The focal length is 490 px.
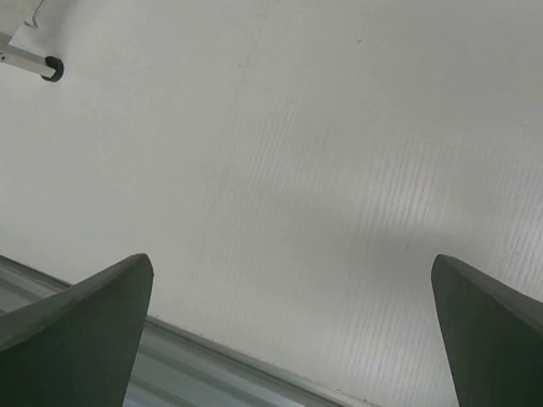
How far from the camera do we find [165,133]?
42.4cm

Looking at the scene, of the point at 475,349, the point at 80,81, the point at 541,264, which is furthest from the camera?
the point at 80,81

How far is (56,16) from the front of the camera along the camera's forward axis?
18.54 inches

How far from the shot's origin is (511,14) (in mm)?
322

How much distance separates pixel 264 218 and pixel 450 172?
14.4cm

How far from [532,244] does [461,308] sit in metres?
0.230

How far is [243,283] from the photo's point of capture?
393 millimetres

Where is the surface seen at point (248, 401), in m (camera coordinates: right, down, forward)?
(-0.018, 0.160, 0.389)

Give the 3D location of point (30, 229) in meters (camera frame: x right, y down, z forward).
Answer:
(-0.234, 0.026, 0.479)

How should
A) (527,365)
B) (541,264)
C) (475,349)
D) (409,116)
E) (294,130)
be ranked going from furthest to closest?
(294,130) → (409,116) → (541,264) → (475,349) → (527,365)

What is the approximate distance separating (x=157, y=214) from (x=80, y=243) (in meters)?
0.089

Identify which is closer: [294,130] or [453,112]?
[453,112]

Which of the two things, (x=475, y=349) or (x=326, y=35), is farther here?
(x=326, y=35)

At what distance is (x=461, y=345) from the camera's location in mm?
122

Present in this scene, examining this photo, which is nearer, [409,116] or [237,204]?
[409,116]

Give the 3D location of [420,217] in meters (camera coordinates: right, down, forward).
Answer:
(0.106, 0.010, 0.342)

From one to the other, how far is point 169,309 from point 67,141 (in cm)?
18.7

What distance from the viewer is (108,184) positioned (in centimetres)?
44.5

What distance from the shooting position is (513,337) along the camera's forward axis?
0.305ft

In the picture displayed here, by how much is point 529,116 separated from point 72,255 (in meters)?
0.400

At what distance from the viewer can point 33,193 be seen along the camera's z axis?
1.570 feet

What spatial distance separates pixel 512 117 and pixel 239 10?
227 millimetres

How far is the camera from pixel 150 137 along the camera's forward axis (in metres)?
0.429
